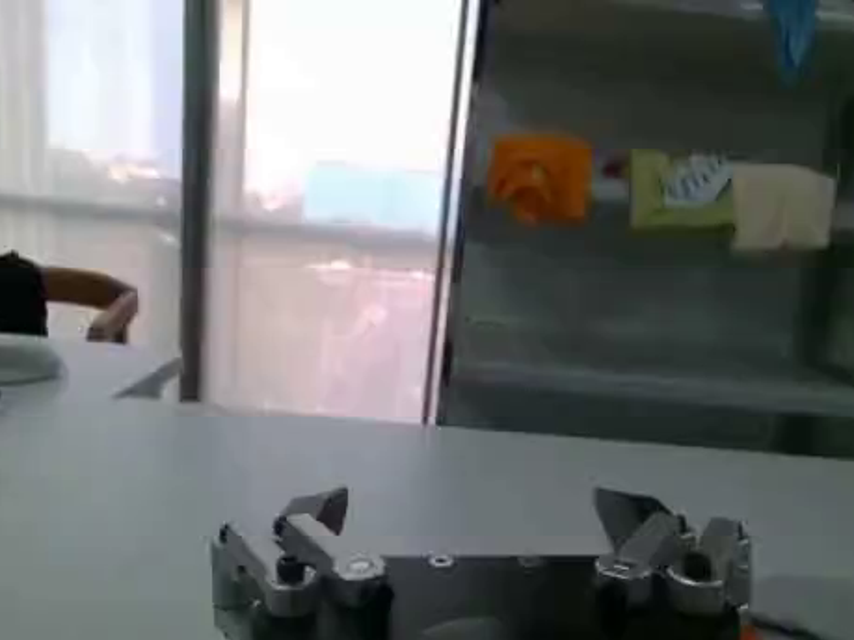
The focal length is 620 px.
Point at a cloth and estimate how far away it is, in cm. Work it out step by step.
Location: (784, 196)
Edge pixels: (784, 166), (784, 248)
Span in the image = 248 - 166 = 82 px
Real span ≈ 14.9 cm
Distance from the camera = focal length * real span / span in the image = 620 * 14.9 / 82 = 112.7 cm
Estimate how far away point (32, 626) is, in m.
0.290
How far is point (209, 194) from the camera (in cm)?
167.9
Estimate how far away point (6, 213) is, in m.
1.712
